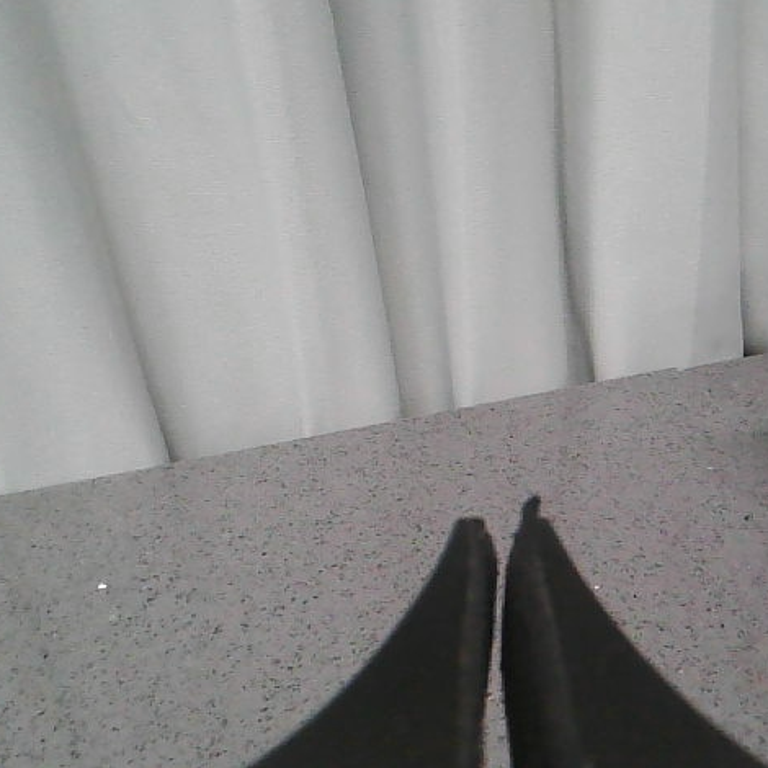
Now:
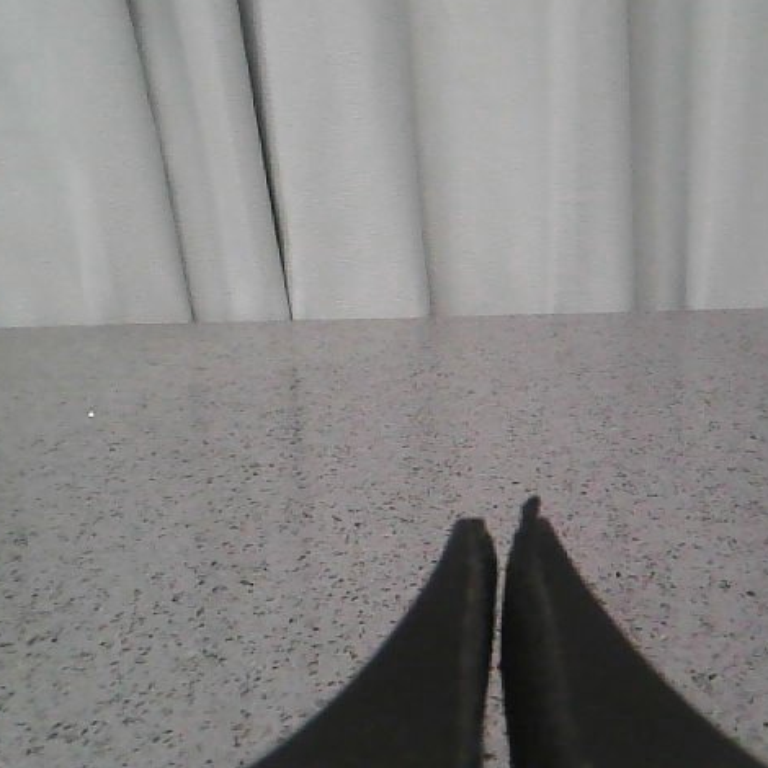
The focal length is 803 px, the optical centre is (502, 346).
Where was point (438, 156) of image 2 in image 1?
[144, 286]
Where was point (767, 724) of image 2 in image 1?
out of view
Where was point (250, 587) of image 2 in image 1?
out of view
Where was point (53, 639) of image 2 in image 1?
out of view
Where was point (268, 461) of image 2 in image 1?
out of view
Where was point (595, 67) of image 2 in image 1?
[318, 194]
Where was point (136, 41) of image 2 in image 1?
out of view
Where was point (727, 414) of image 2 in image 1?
hidden
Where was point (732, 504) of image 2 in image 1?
out of view
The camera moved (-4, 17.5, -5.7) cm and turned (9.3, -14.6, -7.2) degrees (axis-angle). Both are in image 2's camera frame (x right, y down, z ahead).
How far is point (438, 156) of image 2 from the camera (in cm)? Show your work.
In image 1: (144, 286)
Lens distortion: small
Without the rotation = (144, 286) rotated by (-9.3, 14.6, 7.2) degrees = (371, 388)
Disparity in y = 388 - 156 = 232 px
Pixels from centre = 388 - 346 = 42 px
Depth = (focal length × move down - pixels from centre × move ahead) / disparity = (803 × 17.5 - 42 × (-5.7)) / 232 = (14052.5 - (-239.4)) / 232 = 14291.9 / 232 = 61.6 cm
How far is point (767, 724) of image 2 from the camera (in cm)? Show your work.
In image 1: out of view, so can't triangulate
Estimated depth ≈ 22.8 cm
